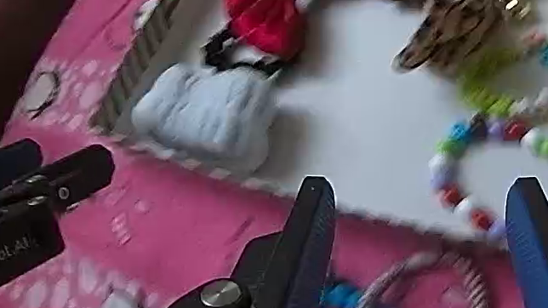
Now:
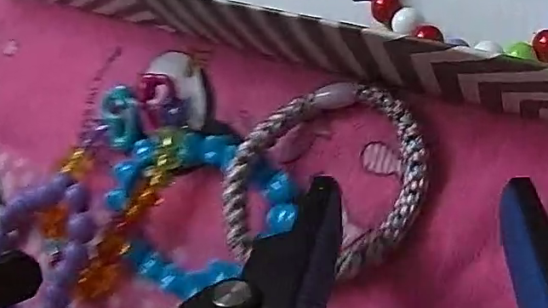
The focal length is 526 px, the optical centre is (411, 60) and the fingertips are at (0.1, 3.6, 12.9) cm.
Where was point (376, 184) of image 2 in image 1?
out of view
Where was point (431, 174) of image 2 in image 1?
[489, 306]
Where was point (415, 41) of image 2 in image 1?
[476, 231]
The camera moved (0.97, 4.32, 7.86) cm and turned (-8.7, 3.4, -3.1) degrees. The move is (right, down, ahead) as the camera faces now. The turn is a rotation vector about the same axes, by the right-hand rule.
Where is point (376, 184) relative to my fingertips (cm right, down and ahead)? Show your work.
Match in image 1: out of view, so can't triangulate
Depth ≈ 14.4 cm
Right of the camera = (x - centre x) · depth / focal length = (376 - 411) · 14.4 / 526 = -1.0 cm
Down from the camera = (y - centre y) · depth / focal length = (184 - 60) · 14.4 / 526 = 3.4 cm
From the fingertips = (right, down, depth) - fingertips = (-1.0, 3.4, 14.4) - (0.1, 3.6, 12.9) = (-1.1, -0.2, 1.5) cm
If I closed now, would that point be between the fingertips? maybe
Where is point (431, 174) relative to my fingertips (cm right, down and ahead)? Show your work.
Match in image 1: (489, 306)
Lens distortion: too large to triangulate
Depth ≈ 14.2 cm
Right of the camera = (x - centre x) · depth / focal length = (431 - 411) · 14.2 / 526 = 0.5 cm
Down from the camera = (y - centre y) · depth / focal length = (174 - 60) · 14.2 / 526 = 3.1 cm
From the fingertips = (right, down, depth) - fingertips = (0.5, 3.1, 14.2) - (0.1, 3.6, 12.9) = (0.4, -0.5, 1.3) cm
If I closed now, would that point be between the fingertips? maybe
